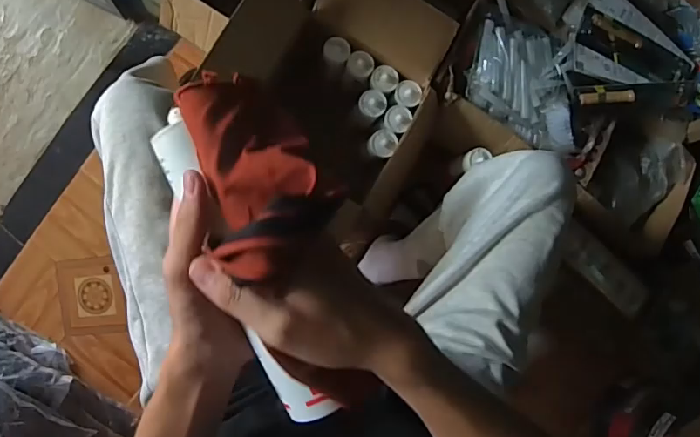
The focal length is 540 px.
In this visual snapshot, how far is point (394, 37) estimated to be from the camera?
0.87 m

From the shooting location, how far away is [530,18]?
0.94m

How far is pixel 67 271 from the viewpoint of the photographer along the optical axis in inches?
39.67

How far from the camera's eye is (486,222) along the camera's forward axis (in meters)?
0.69

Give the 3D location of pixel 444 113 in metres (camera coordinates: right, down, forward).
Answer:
(0.175, -0.186, 0.951)

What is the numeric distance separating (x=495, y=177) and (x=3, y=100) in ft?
3.51

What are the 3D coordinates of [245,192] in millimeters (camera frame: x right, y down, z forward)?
(-59, -15, 297)

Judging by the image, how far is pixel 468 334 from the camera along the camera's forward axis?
0.59 meters

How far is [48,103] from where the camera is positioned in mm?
1048

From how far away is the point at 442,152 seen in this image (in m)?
1.00

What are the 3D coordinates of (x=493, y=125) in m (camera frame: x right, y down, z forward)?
(0.265, -0.162, 0.942)

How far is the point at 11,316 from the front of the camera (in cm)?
97.1

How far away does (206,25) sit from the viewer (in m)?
0.88

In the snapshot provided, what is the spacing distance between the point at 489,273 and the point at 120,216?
0.43 meters
